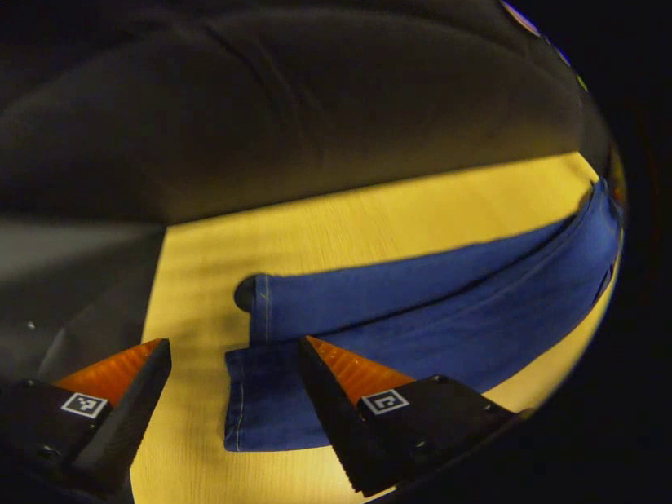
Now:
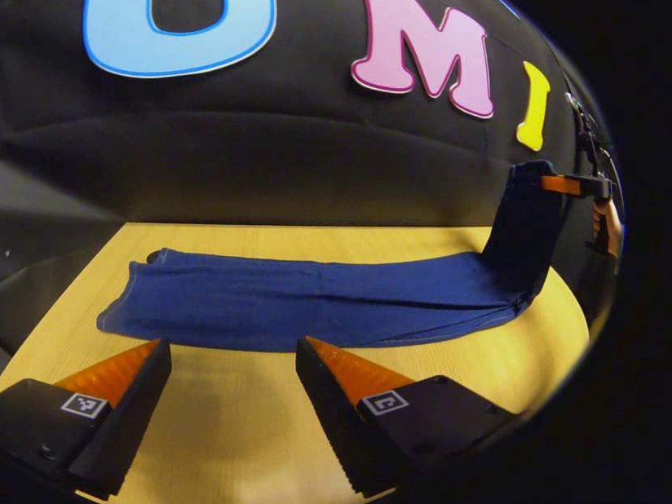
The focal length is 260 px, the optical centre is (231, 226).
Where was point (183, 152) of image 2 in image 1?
[254, 98]
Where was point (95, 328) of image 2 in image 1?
[223, 441]
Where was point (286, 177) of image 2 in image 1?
[429, 118]
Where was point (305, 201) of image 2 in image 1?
[440, 148]
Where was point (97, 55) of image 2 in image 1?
out of view
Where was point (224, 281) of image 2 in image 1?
[387, 315]
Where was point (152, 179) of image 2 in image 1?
[198, 162]
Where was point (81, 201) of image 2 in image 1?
[87, 225]
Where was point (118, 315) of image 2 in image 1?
[250, 419]
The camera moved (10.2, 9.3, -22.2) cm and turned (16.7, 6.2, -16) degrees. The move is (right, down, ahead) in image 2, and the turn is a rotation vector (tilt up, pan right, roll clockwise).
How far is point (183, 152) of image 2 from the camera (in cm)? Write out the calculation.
In image 1: (254, 98)
Lens distortion: too large to triangulate
Estimated depth ≈ 42.4 cm
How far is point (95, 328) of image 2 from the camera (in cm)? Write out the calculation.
In image 1: (223, 441)
Lens distortion: too large to triangulate
Estimated depth ≈ 31.1 cm
